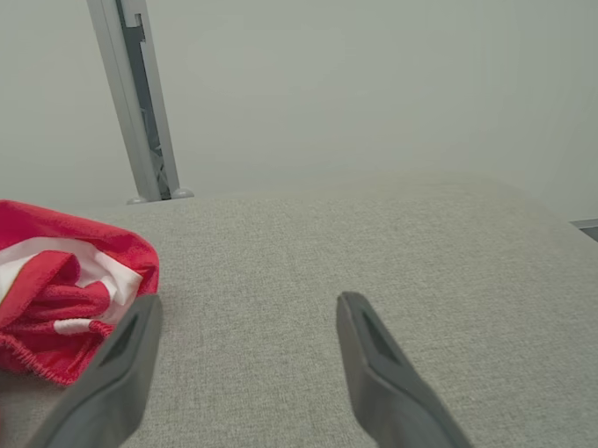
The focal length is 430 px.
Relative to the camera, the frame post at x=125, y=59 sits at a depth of 61.7 centimeters.
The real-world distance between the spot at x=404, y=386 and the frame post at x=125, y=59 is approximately 65.6 centimeters.
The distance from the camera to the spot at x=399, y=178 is 45.9 centimeters.
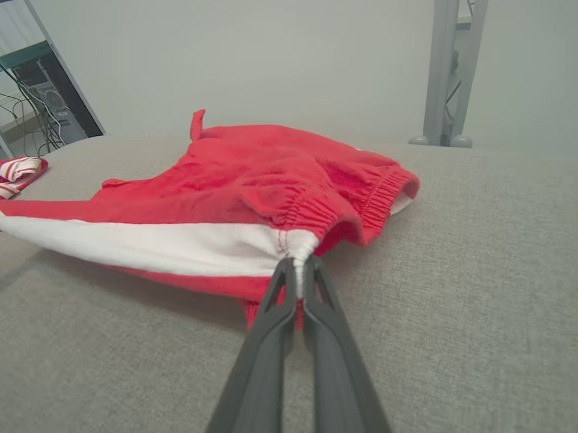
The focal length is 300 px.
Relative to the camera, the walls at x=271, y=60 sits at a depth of 63.4 centimeters.
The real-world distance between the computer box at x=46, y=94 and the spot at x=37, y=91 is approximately 3.9 centimeters.
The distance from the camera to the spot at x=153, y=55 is 74.7 centimeters.
